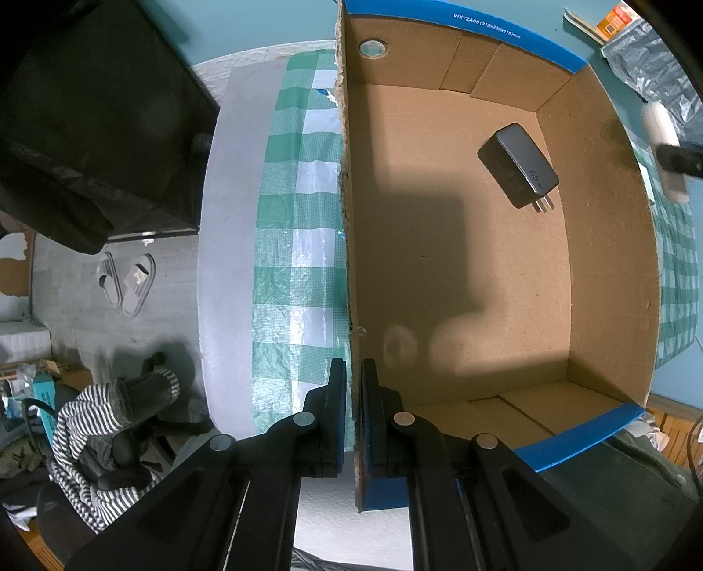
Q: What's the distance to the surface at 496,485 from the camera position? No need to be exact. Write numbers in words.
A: Two inches.
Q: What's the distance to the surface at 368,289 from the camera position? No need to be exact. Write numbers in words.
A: Eight inches.
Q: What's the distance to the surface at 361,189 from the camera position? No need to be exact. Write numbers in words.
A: Eight inches.
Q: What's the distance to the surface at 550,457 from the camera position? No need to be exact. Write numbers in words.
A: Four inches.
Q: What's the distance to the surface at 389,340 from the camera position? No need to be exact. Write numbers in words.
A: Eight inches.
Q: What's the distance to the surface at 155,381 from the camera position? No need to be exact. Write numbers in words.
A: Twenty-eight inches.
